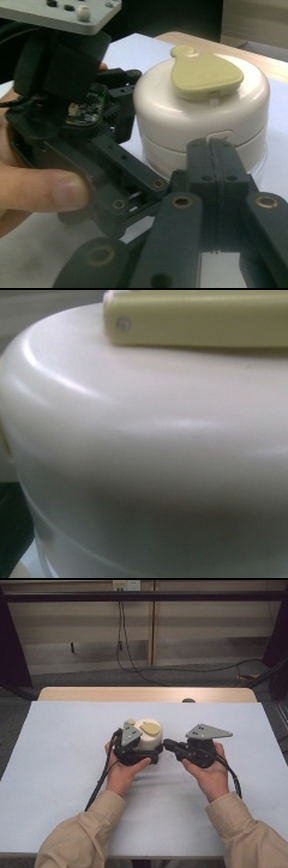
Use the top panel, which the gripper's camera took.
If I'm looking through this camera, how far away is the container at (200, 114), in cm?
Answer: 11.6 centimetres
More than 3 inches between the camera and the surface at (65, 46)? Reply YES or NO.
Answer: YES
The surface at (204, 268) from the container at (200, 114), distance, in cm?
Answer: 12.0 centimetres
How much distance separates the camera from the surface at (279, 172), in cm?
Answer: 22.5 centimetres
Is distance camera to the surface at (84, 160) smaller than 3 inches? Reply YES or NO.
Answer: NO
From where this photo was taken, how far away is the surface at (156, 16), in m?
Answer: 1.030 metres
